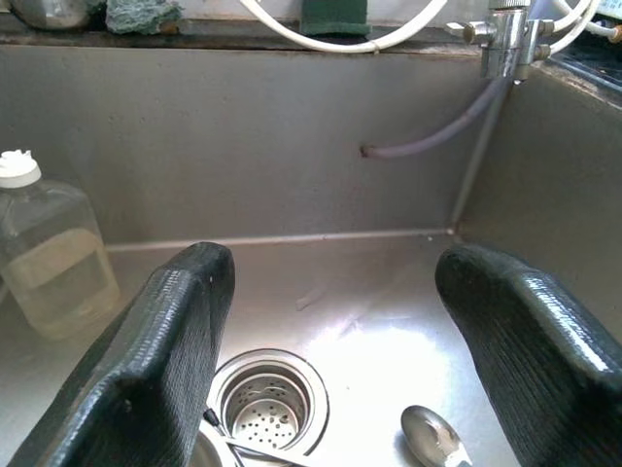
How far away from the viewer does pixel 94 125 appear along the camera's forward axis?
344mm

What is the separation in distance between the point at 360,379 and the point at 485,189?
0.792ft

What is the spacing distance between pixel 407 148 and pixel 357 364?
8.77 inches

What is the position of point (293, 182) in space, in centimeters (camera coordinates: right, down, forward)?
(-1.9, -4.9, 41.0)

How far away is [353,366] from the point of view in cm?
34.1

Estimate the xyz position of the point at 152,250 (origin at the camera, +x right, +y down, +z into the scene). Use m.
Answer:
(-0.178, 0.024, 0.428)

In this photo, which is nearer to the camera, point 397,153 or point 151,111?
point 151,111

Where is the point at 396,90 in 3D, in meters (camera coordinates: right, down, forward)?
(0.081, -0.131, 0.366)

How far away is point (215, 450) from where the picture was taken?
25.2 cm

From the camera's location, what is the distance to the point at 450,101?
1.241 feet

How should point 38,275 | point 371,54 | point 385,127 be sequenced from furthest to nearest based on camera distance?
point 385,127, point 371,54, point 38,275

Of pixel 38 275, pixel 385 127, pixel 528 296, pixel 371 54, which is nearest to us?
pixel 528 296

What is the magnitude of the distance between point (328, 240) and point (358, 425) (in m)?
0.215

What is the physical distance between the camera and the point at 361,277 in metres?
0.424

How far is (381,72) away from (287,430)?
320 mm

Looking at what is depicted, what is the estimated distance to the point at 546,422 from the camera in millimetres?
62

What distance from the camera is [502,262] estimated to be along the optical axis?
0.253 feet

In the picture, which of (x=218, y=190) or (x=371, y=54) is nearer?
(x=371, y=54)

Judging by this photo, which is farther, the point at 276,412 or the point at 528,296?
the point at 276,412

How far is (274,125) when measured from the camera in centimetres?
37.0

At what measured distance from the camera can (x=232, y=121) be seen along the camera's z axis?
1.183 ft

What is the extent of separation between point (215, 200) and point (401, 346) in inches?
9.42

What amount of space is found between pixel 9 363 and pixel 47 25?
0.277 m
